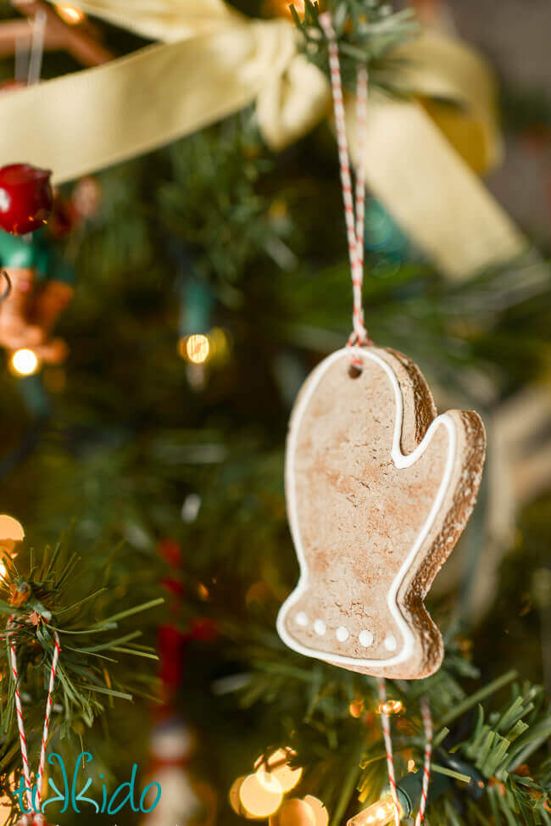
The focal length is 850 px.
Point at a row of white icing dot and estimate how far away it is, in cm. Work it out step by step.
Pixel: (345, 633)
Endpoints: (295, 618), (397, 645)
Apparent span = √((397 - 295)² + (645 - 618)²) = 106 px
Actual span ≈ 2.4 cm
Depth = focal length × actual span / apparent span = 850 × 2.4 / 106 = 19.2 cm
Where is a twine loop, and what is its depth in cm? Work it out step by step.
Pixel: (344, 164)
Endpoints: (326, 12), (359, 363)
Apparent span = √((359 - 326)² + (363 - 12)²) = 353 px
Actual span ≈ 9.0 cm
Depth = focal length × actual span / apparent span = 850 × 9.0 / 353 = 21.7 cm
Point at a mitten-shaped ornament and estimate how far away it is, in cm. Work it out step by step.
Pixel: (374, 512)
Endpoints: (364, 672), (384, 349)
Apparent span = √((384 - 364)² + (672 - 349)²) = 324 px
Actual span ≈ 7.4 cm
Depth = focal length × actual span / apparent span = 850 × 7.4 / 324 = 19.4 cm
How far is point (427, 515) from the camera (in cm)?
18.4
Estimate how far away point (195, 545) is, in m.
0.295
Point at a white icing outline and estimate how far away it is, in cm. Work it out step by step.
Pixel: (398, 464)
Endpoints: (345, 665), (378, 357)
Apparent span = √((378 - 345)² + (665 - 357)²) = 310 px
Actual span ≈ 7.0 cm
Depth = focal length × actual span / apparent span = 850 × 7.0 / 310 = 19.2 cm
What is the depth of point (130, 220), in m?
0.309
